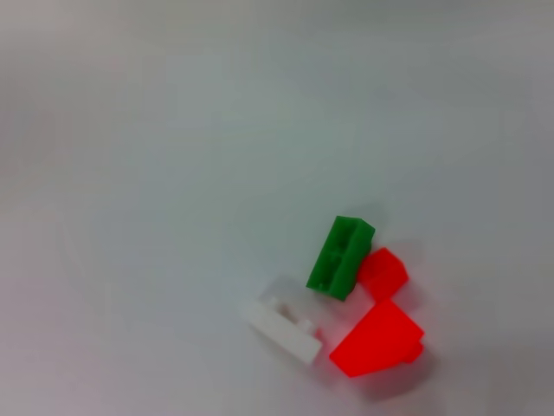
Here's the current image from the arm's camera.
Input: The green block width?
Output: ~0.6 in
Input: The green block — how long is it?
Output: ~1.3 in
